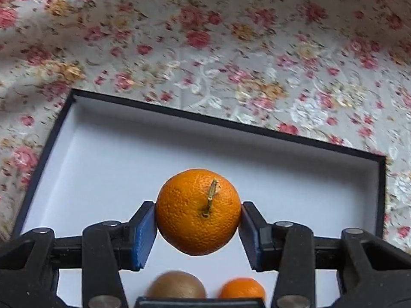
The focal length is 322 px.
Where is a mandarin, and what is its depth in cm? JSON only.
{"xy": [198, 211], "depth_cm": 12.8}
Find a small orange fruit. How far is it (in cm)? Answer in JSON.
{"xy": [242, 288], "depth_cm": 23.5}
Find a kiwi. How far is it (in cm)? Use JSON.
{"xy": [177, 285], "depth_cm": 22.8}
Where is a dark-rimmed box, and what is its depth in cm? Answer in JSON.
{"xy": [95, 164], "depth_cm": 31.3}
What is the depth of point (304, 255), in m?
0.080
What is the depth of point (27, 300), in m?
0.055
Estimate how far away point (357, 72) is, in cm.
38.0
